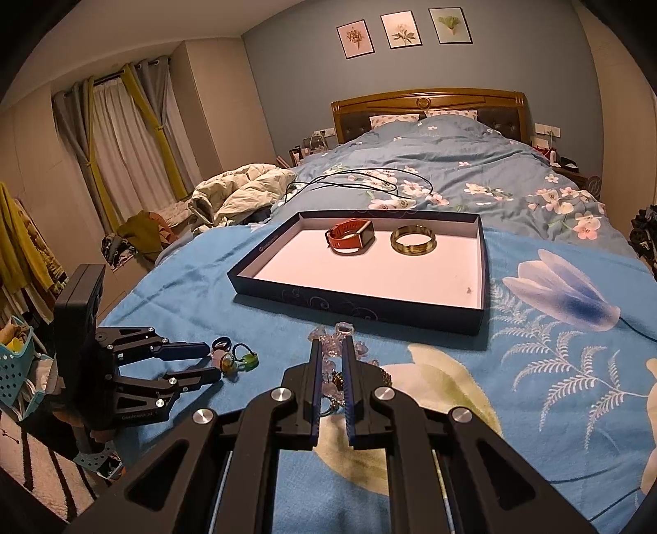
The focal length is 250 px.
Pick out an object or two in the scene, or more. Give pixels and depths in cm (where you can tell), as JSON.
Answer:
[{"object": "teal basket", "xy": [14, 361]}, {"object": "crumpled cream quilt", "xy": [242, 193], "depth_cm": 90.3}, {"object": "black cable", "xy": [369, 185]}]

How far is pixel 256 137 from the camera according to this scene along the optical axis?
8.155 feet

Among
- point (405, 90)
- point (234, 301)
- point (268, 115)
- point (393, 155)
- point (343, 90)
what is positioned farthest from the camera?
point (268, 115)

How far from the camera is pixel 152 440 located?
16.3 cm

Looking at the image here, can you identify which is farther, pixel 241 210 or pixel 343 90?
pixel 343 90

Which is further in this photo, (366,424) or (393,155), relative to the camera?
(393,155)

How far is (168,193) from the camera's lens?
2.160 meters

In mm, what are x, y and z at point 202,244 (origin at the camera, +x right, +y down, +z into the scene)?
(-291, -93, 521)

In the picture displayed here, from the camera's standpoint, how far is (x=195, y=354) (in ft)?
0.751

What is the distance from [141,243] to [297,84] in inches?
86.84

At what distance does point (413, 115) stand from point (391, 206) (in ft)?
5.578

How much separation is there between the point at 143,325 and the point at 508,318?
484 mm

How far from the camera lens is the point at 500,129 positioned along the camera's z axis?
1.391m

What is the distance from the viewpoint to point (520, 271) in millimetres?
230

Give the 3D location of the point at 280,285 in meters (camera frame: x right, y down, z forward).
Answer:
(-0.053, 0.001, 0.268)

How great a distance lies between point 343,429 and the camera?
15.9 cm

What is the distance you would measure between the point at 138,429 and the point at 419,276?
35.4 cm

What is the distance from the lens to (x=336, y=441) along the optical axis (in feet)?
0.499
